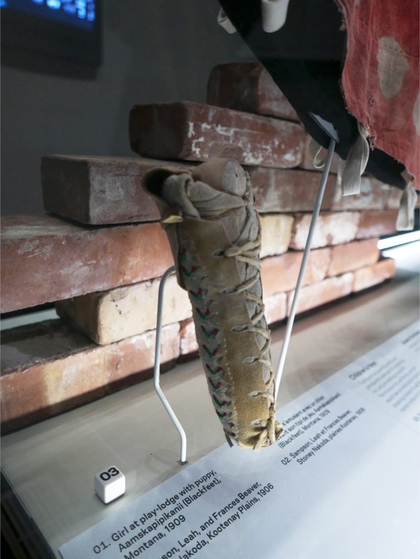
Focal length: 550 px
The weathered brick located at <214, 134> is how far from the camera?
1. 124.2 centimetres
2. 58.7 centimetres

2

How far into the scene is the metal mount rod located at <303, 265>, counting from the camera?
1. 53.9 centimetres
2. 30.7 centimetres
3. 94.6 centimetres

1

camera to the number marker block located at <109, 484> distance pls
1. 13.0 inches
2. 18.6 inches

2

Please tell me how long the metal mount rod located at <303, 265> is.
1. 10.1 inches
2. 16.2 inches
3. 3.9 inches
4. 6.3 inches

1

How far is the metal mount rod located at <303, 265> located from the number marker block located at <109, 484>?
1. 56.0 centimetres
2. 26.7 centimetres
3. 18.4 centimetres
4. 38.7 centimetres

2

